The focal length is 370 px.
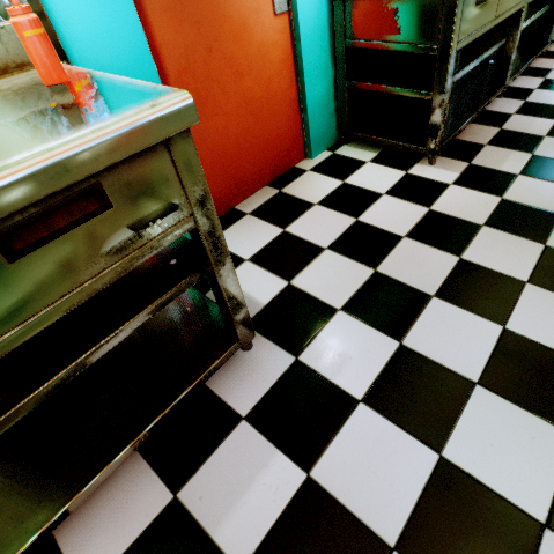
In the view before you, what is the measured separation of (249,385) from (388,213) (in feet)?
4.53

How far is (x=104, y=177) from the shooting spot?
0.93m

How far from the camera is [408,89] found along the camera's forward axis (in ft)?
7.79

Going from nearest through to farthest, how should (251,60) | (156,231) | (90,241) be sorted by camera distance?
(90,241), (156,231), (251,60)

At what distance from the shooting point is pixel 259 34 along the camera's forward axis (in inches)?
85.3

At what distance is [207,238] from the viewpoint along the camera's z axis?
126cm

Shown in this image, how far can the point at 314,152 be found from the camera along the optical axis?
292 centimetres

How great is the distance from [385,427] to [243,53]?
6.99 feet

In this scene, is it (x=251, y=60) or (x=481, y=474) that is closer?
(x=481, y=474)

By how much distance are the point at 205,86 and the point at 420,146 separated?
1.56 meters

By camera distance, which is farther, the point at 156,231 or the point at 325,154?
the point at 325,154

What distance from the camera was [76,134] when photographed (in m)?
0.84

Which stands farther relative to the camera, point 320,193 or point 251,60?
point 320,193

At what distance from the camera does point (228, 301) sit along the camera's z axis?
58.1 inches

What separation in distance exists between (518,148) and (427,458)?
8.04 ft

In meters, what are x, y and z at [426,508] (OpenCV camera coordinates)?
(0.49, 0.74, 1.22)

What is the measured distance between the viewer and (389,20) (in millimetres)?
2185

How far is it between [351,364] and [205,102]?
1.64 meters

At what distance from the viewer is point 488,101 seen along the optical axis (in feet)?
9.73

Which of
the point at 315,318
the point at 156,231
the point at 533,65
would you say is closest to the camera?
the point at 156,231

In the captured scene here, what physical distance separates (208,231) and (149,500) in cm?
96

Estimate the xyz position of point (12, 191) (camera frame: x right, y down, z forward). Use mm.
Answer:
(-532, -177, 784)

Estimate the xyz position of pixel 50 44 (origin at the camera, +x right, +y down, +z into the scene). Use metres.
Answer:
(-0.68, -0.71, 1.13)
